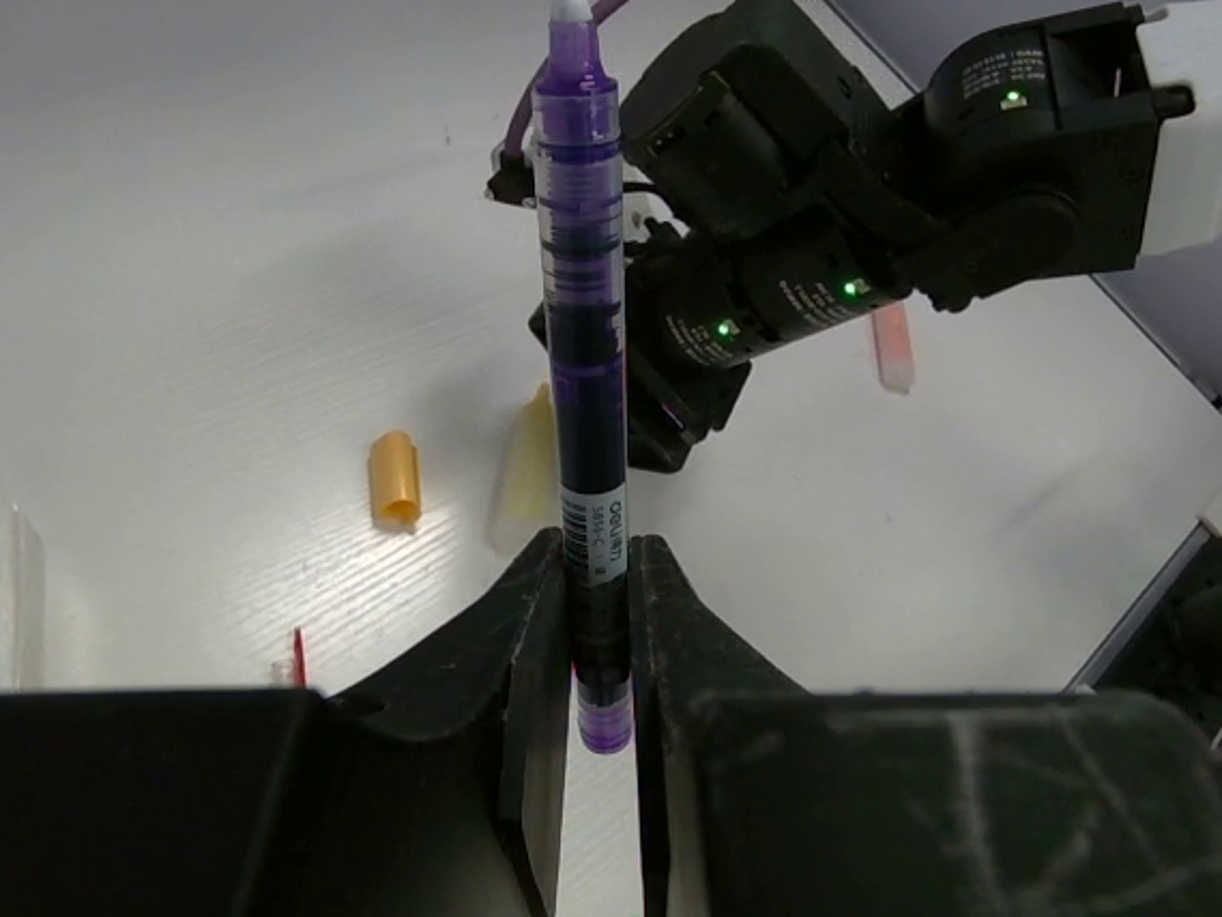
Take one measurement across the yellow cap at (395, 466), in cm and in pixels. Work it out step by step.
True size ≈ 4.3 cm
Edges: (395, 432), (395, 520)
Size in pixels = 520 − 432 = 88 px
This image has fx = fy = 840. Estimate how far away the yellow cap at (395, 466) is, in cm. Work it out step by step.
Depth = focal length × true size / size in pixels = 840 × 4.3 / 88 = 41.0 cm
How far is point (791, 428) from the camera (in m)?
0.527
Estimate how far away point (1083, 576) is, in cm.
55.3
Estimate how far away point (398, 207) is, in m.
0.504
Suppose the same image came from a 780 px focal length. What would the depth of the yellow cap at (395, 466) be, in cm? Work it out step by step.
Depth = focal length × true size / size in pixels = 780 × 4.3 / 88 = 38.1 cm
